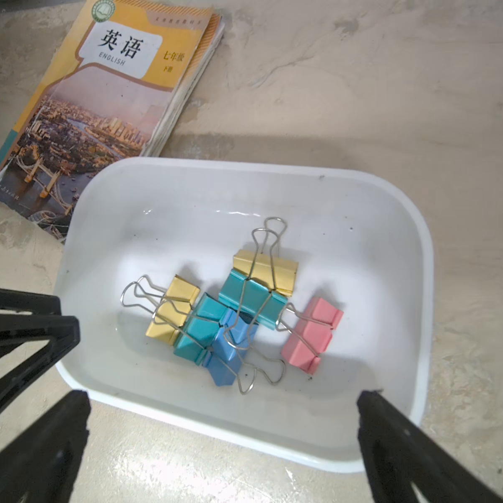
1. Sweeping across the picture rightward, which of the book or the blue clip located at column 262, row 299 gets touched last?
The blue clip
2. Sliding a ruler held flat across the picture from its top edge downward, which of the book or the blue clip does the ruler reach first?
The book
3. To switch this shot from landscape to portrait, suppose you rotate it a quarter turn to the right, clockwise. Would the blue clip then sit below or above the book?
Below
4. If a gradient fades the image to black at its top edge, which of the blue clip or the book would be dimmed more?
The book
